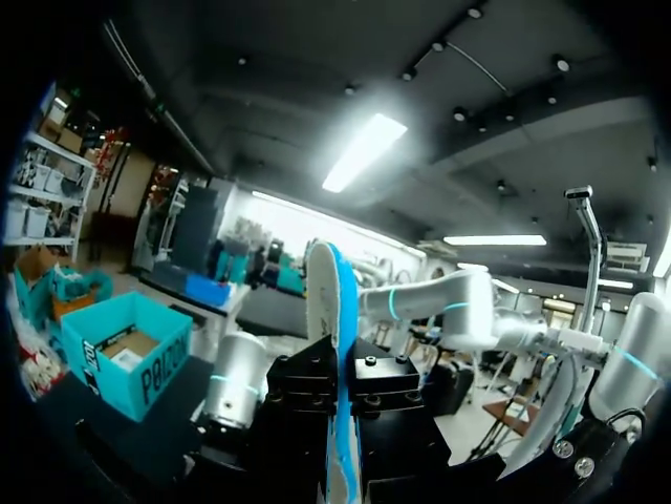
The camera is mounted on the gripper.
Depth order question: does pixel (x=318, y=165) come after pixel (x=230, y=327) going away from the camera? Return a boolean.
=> true
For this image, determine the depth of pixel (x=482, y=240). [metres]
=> 3.32 m
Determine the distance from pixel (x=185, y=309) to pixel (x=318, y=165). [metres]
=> 3.09 m
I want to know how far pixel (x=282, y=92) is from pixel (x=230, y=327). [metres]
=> 2.54 m
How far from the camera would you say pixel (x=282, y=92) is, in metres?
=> 2.05 m
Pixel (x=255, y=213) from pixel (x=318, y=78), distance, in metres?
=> 3.18 m
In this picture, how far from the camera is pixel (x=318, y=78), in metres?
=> 1.74 m
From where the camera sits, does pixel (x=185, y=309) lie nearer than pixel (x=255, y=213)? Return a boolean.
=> true
